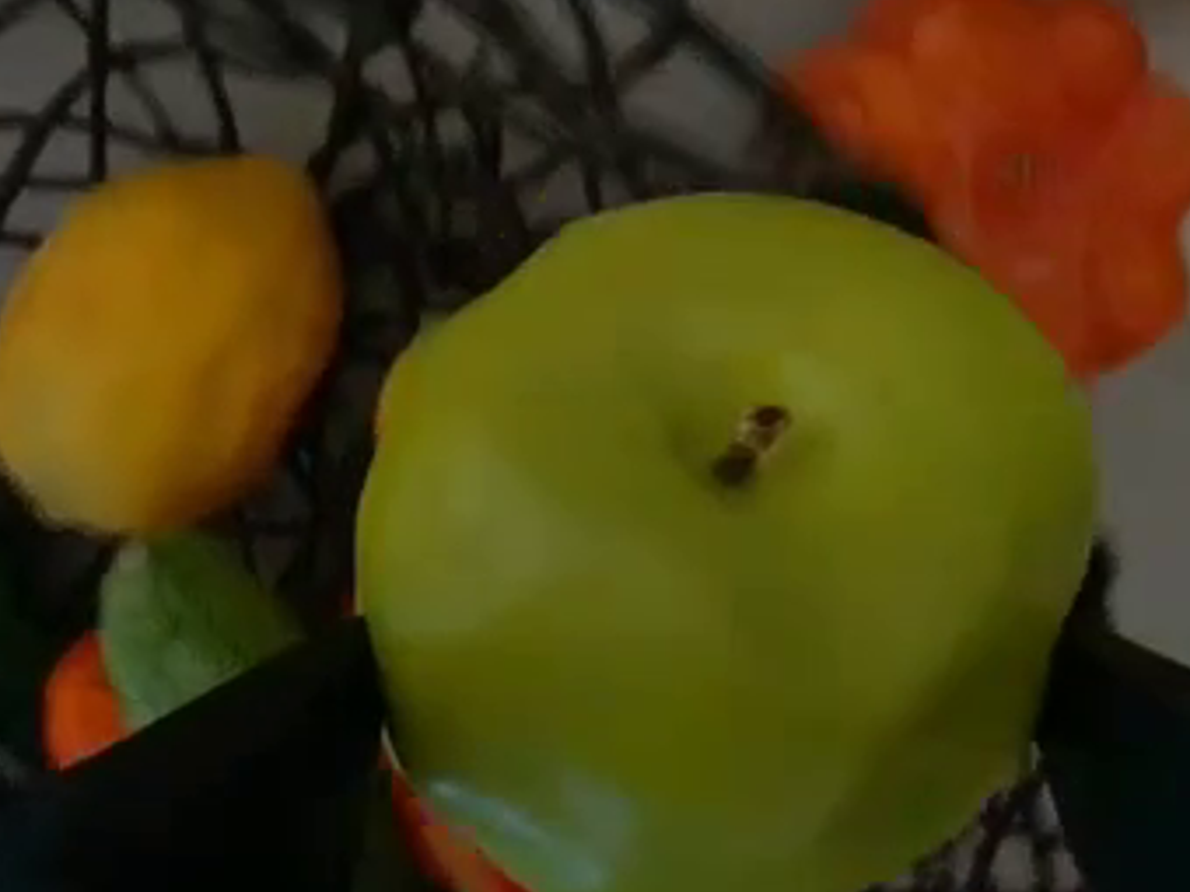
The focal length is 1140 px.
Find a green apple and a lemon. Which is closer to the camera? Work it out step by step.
Green apple: pixel (722, 550), depth ≈ 8.9 cm
Lemon: pixel (155, 341), depth ≈ 20.0 cm
Depths: 8.9 < 20.0
Answer: green apple
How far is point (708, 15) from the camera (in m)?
0.233
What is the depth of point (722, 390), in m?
0.099
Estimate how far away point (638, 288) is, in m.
0.102
